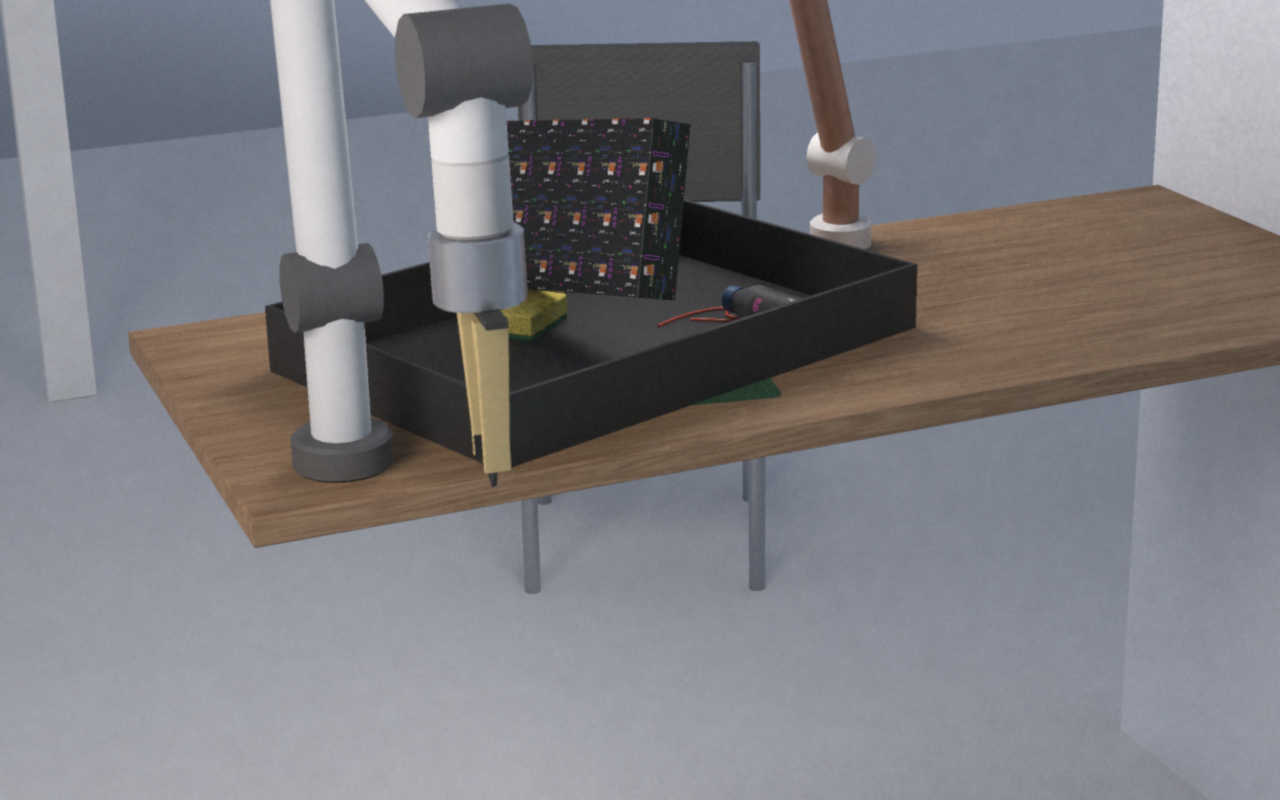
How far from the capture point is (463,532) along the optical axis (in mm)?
4204

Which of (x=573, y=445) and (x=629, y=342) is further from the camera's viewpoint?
(x=629, y=342)

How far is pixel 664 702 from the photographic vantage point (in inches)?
141.30

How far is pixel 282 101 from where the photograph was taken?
85.48 inches

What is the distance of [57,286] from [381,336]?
7.692ft

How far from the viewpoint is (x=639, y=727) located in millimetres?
3517

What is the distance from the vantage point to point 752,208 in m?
4.11

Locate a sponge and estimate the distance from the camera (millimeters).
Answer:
[536,315], 2611 millimeters

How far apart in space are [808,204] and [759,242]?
3377 mm

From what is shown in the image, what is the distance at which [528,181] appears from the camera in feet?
8.61

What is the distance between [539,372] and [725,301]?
0.843 ft

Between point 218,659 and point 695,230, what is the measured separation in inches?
51.70

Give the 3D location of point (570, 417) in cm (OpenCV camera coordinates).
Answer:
(-6.9, 1.7, 231.2)

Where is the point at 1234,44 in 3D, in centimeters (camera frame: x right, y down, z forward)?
(75.3, -45.0, 296.7)

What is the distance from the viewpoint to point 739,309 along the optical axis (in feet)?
8.60

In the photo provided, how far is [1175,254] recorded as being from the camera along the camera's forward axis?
2876 mm

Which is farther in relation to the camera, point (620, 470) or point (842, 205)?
point (842, 205)

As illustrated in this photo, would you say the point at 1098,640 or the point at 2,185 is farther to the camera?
the point at 2,185
